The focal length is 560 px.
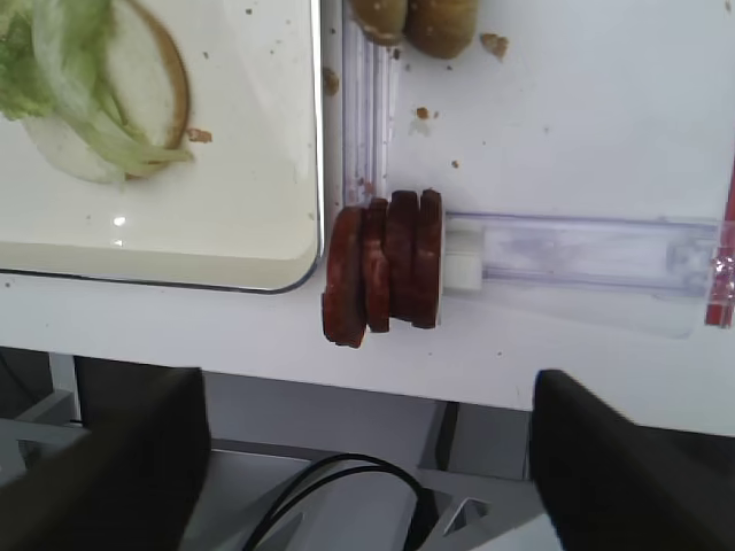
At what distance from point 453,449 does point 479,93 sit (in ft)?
1.40

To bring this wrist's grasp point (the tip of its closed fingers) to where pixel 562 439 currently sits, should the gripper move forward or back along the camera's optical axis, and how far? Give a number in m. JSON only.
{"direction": "back", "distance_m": 0.018}

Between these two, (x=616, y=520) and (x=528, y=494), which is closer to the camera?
(x=616, y=520)

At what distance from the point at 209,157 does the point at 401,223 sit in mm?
119

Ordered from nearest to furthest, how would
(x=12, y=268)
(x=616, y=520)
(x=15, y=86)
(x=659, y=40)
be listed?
(x=616, y=520) < (x=659, y=40) < (x=15, y=86) < (x=12, y=268)

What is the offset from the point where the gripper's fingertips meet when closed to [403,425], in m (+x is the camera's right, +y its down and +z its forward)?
(0.032, 0.129, 0.425)

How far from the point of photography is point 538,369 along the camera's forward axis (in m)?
0.28

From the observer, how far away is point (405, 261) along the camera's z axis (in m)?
0.22

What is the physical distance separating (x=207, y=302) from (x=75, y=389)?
1.06m

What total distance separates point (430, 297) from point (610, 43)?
133mm

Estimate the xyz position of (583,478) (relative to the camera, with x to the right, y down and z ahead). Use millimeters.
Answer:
(35, 37, 94)

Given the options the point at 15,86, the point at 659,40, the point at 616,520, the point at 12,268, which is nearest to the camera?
the point at 616,520

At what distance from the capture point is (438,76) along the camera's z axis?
25.7 cm

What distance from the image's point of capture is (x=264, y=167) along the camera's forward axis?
0.28 m

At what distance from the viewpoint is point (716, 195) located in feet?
0.81

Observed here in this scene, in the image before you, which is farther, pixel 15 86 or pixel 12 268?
pixel 12 268

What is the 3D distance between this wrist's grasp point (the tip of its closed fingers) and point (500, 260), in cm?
16.9

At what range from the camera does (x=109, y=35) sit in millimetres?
263

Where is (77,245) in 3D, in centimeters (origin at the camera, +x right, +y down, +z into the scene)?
(-16.5, -0.7, 31.8)

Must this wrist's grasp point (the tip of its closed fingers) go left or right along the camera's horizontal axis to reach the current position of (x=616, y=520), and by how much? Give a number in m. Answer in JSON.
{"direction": "right", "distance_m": 0.036}

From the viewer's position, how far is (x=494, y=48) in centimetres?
24.9

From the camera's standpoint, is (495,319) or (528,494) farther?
(528,494)

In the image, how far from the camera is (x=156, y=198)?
0.984 ft

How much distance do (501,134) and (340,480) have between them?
1.054ft

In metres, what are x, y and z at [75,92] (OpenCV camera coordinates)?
(-0.133, -0.075, 0.255)

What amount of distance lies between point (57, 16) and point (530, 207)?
8.92 inches

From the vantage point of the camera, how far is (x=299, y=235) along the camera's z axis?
11.41 inches
